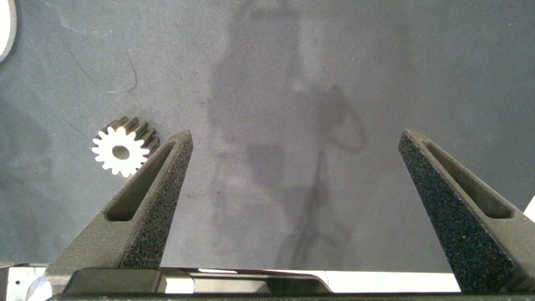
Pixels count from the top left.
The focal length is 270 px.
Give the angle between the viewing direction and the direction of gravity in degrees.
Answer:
26 deg
